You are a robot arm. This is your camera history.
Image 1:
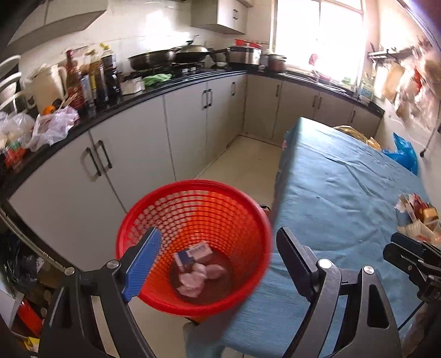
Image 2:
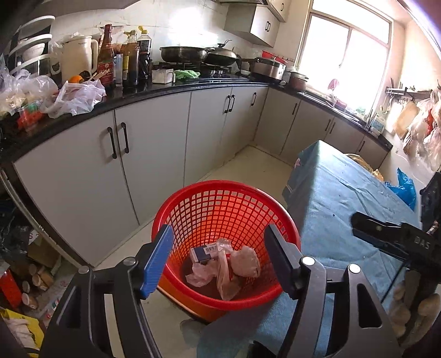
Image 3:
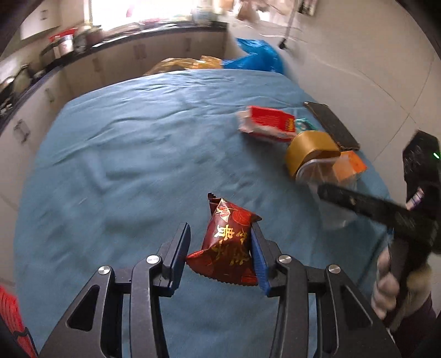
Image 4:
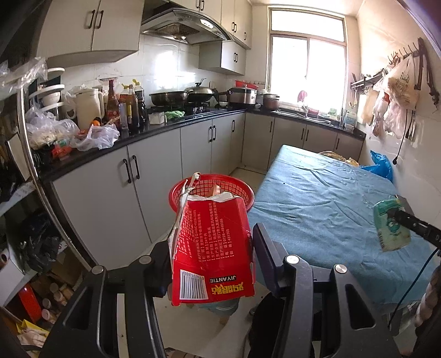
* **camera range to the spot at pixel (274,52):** 1806 millimeters
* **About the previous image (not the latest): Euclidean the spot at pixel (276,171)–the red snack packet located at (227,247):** 149 millimeters
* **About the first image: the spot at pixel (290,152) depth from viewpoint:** 406 millimeters
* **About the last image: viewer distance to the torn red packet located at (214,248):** 105 millimeters
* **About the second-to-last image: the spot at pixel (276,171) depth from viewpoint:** 216 millimeters
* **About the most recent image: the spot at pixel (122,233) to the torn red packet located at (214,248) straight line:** 888 millimeters
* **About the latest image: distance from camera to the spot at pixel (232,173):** 2088 millimeters
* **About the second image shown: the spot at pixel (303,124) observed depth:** 1480 millimeters
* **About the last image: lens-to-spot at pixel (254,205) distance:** 386 millimeters
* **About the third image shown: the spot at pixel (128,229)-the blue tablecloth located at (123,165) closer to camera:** the spot at pixel (128,229)
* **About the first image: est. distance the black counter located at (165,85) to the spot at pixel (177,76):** 250 millimeters
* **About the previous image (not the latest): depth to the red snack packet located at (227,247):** 97 millimeters
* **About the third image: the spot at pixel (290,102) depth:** 342 millimeters
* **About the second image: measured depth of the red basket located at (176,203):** 250 millimeters
